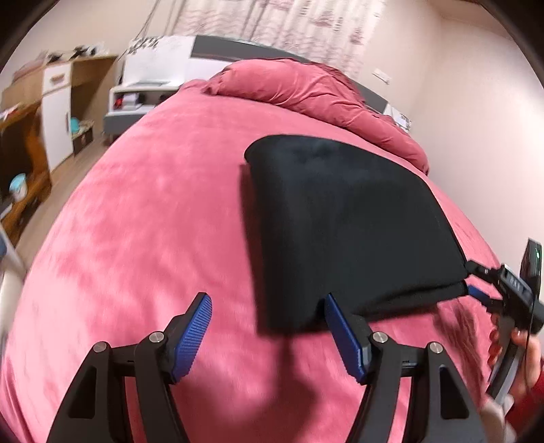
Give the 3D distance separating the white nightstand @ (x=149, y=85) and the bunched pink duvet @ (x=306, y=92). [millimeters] approx. 1103 millimetres
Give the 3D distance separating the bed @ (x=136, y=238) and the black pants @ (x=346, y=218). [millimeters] approx. 191 millimetres
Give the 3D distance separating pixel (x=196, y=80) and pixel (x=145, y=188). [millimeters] approx. 1348 millimetres
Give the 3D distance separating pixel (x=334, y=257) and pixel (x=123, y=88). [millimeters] approx. 1710 millimetres
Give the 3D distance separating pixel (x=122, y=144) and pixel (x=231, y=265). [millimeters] approx. 328 millimetres
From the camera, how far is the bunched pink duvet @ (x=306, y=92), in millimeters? approx. 915 millimetres
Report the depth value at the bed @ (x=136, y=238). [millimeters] approx. 165 millimetres
